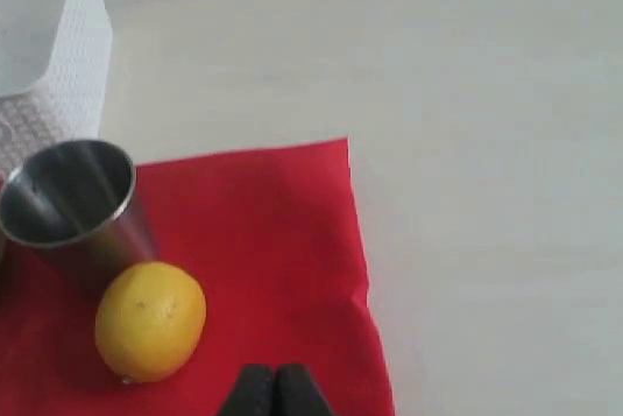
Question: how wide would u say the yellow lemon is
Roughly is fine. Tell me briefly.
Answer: The yellow lemon is approximately 0.05 m in width.

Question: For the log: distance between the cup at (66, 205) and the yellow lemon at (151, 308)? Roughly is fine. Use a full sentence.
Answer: The direct distance between the cup at (66, 205) and the yellow lemon at (151, 308) works out to 0.11 m.

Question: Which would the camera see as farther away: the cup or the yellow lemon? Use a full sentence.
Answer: Ranking the cup and the yellow lemon by depth, the farther comes out as the cup.

